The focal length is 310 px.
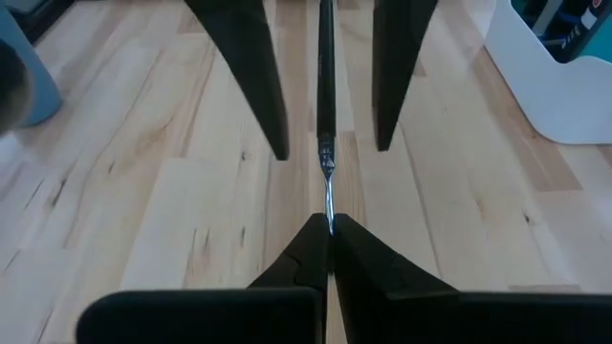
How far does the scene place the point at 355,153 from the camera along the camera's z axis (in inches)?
10.85

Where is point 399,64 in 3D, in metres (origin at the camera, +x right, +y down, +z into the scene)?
(0.029, -0.035, 0.098)

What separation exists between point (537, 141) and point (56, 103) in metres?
0.472

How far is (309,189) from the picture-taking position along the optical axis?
25.4 centimetres

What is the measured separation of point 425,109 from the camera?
1.007 ft

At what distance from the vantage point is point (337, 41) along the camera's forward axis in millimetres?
383

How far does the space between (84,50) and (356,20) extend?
352mm

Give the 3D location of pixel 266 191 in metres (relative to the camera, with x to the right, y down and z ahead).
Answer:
(-0.034, 0.014, 0.254)

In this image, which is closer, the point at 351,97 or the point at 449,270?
the point at 449,270

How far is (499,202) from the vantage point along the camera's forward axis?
0.794 ft

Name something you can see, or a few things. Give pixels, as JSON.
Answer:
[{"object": "thin dark paintbrush", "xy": [325, 105]}]

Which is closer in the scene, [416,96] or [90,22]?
[416,96]

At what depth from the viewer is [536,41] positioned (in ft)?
0.890

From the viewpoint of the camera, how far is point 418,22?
9.1cm

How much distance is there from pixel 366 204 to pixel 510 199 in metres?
0.114

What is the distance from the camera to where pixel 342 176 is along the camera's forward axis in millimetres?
261

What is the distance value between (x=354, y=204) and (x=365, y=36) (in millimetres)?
245

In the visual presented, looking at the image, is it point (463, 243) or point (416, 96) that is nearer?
point (463, 243)
